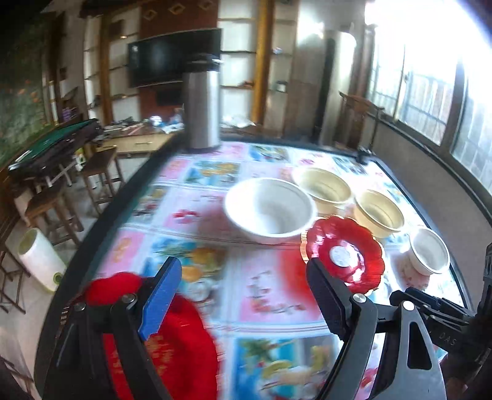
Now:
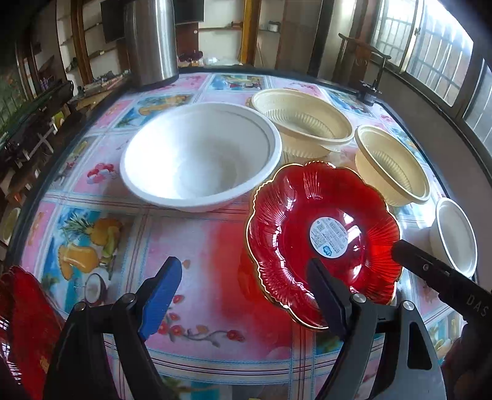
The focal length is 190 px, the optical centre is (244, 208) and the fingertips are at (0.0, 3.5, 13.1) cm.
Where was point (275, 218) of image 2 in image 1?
[313, 246]
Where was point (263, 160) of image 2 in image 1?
[305, 216]
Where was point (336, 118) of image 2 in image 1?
[341, 185]
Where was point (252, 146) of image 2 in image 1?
[297, 208]
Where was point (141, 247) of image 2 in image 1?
[238, 264]
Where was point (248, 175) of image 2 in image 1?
[296, 224]
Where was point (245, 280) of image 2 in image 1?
[301, 279]
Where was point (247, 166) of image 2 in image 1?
[293, 219]
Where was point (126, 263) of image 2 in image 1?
[227, 274]
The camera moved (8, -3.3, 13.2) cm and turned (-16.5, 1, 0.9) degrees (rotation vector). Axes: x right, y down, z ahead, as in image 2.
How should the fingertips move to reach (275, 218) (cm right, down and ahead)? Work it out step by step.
Same point in image 1: (313, 246)
Lens distortion: too large to triangulate
Depth by eye ~ 16.4 cm
Right of the camera = (x - centre x) * depth / focal length = (275 - 244) * 16.4 / 190 = 2.7 cm
Down from the camera = (y - centre y) * depth / focal length = (218 - 208) * 16.4 / 190 = 0.9 cm
From the fingertips = (right, down, depth) - fingertips = (2.7, 0.9, 16.4) - (0.0, 3.5, 13.1) = (2.7, -2.6, 3.3) cm
Between the fingers? no
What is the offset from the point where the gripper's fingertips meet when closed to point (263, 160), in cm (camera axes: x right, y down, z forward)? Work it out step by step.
Same point in image 1: (305, 216)
Lens distortion: too large to triangulate
Depth by eye ~ 16.4 cm
Right of the camera ~ 1.8 cm
Down from the camera ~ -4.3 cm
From the fingertips = (right, down, depth) - fingertips = (1.8, -4.3, 16.4) - (0.0, 3.5, 13.1) = (1.8, -7.8, 3.3) cm
Between the fingers? no
